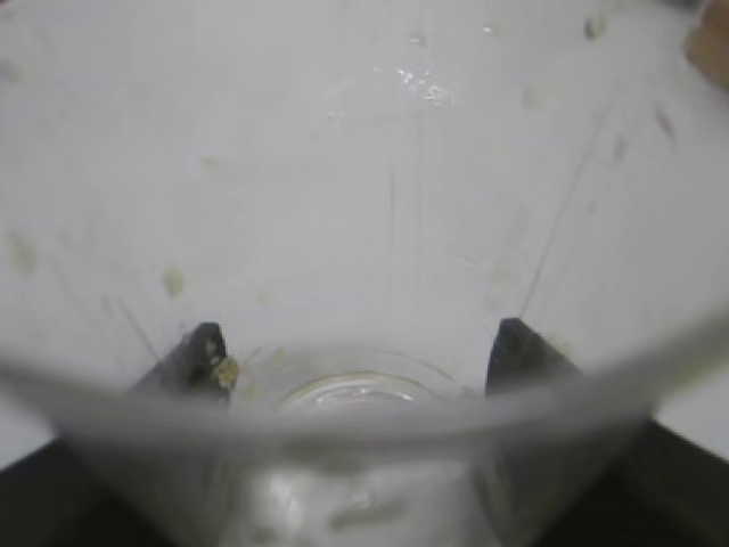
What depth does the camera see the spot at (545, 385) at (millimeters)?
roughly 98mm

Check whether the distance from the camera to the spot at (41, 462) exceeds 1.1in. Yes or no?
yes

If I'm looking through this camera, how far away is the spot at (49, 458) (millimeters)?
roughly 71mm

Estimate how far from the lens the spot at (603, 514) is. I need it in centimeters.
roughly 7.6cm

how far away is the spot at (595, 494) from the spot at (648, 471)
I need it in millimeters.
roughly 11mm

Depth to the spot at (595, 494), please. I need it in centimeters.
roughly 7.8cm

